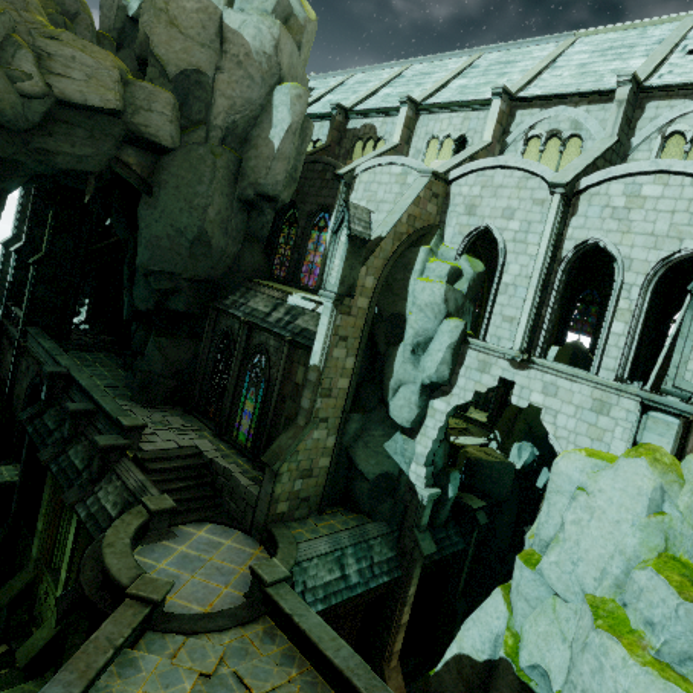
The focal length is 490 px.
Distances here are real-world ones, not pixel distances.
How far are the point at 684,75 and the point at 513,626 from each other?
20.3 metres

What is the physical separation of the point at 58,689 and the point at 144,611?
8.60 ft

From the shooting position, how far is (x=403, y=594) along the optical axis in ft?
67.3

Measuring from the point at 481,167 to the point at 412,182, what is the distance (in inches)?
114

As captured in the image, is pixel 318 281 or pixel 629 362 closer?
pixel 629 362

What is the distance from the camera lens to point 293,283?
27774 mm

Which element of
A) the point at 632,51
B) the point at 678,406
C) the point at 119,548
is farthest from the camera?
the point at 632,51

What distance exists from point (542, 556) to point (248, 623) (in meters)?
8.78

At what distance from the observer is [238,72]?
22.7m

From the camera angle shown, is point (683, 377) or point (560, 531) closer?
point (683, 377)

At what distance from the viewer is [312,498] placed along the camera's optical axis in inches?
794

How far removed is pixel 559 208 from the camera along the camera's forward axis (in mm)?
16249

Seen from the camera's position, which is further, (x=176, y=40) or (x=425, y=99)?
(x=425, y=99)

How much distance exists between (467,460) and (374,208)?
15.1 meters

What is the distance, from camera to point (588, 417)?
15.4 metres

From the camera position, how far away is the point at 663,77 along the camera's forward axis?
17829 millimetres

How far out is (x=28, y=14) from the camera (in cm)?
1897

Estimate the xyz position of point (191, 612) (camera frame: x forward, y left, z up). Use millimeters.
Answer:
(15069, 4327, -7587)

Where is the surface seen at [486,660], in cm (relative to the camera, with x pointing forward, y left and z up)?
(1182, -341, -747)

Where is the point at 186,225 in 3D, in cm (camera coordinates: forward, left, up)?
(2330, 724, 571)

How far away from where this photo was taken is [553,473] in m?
11.6

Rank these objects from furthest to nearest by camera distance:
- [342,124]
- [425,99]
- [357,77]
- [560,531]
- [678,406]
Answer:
[357,77]
[342,124]
[425,99]
[560,531]
[678,406]

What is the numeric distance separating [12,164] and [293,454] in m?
15.9
